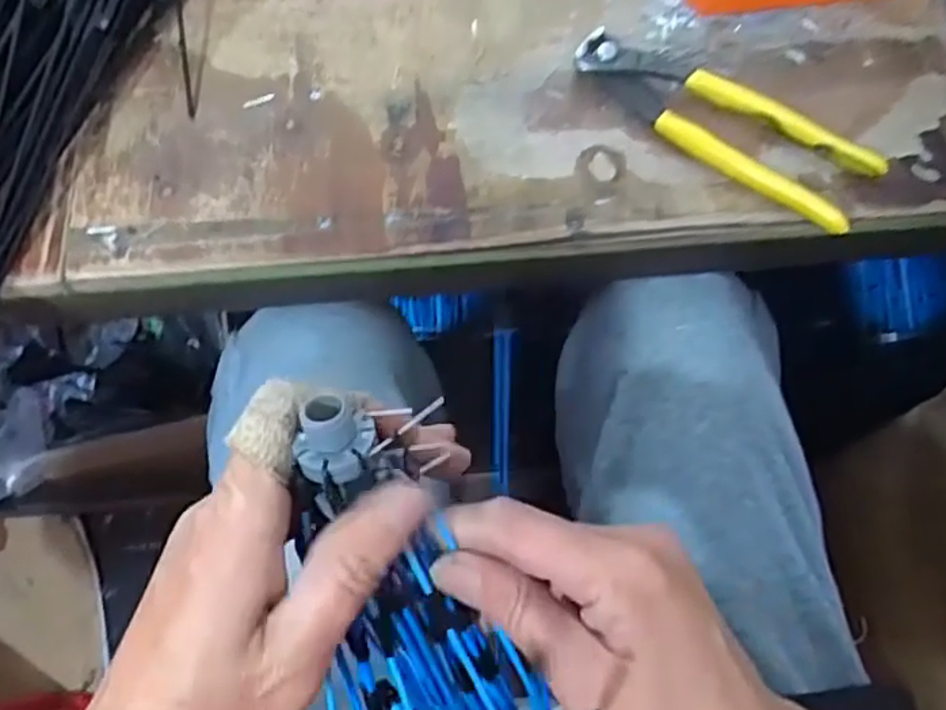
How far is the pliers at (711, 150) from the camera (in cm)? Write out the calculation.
Edges: (599, 27), (872, 176)
Physical size across the line of sight ≈ 16.0 cm
Apparent size = √((872 - 599)² + (176 - 27)²) = 311 px
Focal length ≈ 770 px
Distance from the camera = focal length · physical size / apparent size = 770 · 16.0 / 311 = 39.6 cm
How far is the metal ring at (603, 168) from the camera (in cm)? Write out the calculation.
Edges: (575, 166), (625, 166)
Physical size across the line of sight ≈ 2.6 cm
Apparent size = 625 - 575 = 50 px
Distance from the camera = focal length · physical size / apparent size = 770 · 2.6 / 50 = 40.0 cm
